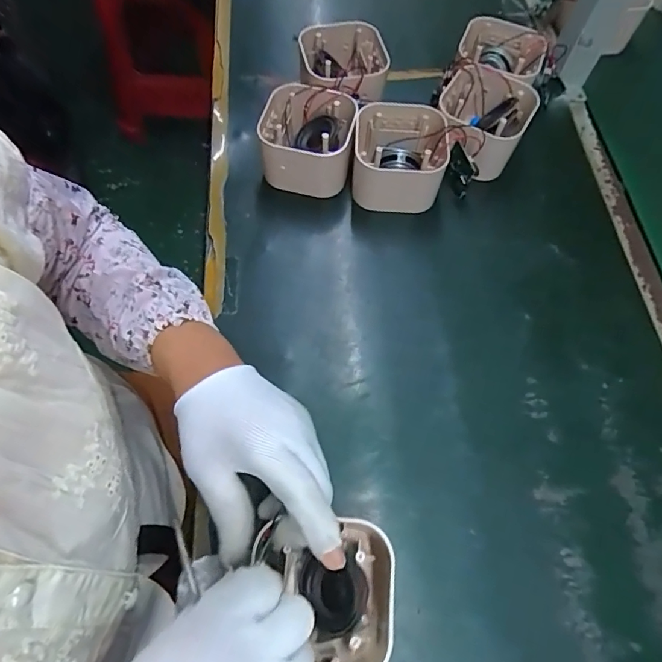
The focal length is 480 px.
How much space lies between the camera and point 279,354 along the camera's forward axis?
1.372 ft

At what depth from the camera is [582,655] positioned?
1.084 feet

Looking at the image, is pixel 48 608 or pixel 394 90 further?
pixel 394 90

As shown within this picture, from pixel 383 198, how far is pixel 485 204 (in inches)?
4.32

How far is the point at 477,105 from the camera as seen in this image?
51.6 centimetres

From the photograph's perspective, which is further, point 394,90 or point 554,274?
point 394,90

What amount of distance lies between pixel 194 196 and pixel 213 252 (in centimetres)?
118.4

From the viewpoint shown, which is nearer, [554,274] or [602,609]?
[602,609]

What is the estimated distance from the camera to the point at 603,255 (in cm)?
47.5

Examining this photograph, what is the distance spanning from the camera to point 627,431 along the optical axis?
15.64 inches

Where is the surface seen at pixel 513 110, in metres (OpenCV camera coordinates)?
(0.181, -0.218, 0.474)

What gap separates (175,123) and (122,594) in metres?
1.464

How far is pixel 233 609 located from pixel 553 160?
1.714 ft

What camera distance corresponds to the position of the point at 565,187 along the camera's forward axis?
1.669 feet

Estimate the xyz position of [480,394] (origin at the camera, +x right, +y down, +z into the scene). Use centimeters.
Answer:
(12.8, 5.4, 41.0)

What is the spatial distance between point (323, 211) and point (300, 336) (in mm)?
149

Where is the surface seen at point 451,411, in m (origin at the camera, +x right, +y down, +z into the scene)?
(0.101, 0.068, 0.405)

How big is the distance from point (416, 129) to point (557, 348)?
0.827ft

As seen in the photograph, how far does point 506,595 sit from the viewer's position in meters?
0.345

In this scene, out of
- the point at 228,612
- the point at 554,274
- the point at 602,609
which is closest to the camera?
the point at 228,612

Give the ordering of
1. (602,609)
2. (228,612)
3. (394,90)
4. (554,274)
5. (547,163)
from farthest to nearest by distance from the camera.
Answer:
1. (394,90)
2. (547,163)
3. (554,274)
4. (602,609)
5. (228,612)

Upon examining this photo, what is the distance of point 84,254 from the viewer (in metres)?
0.383

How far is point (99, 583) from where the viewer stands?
26.0cm
